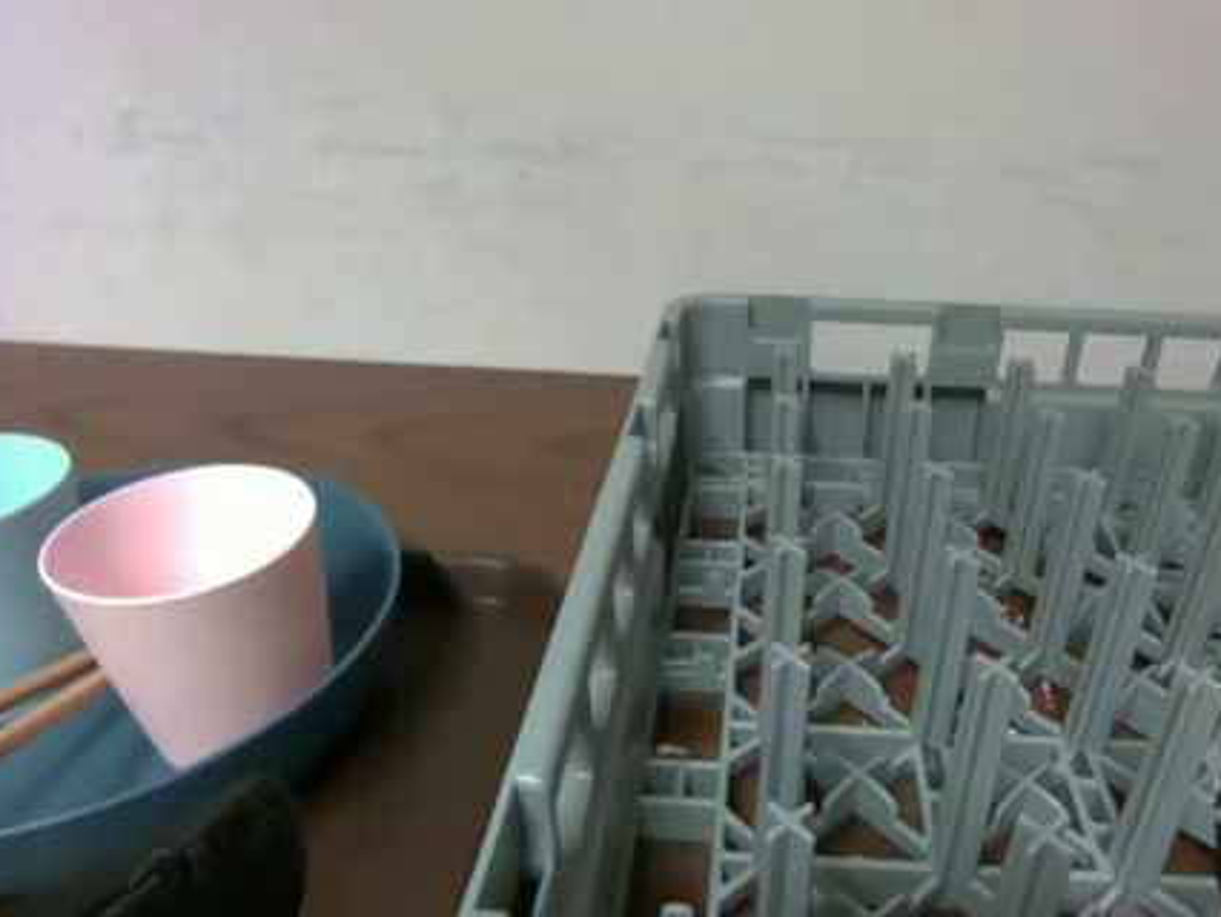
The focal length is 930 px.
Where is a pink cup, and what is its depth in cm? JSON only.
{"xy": [227, 669], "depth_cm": 27.3}
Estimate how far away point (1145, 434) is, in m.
0.427
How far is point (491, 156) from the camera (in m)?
0.548
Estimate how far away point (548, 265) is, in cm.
57.9
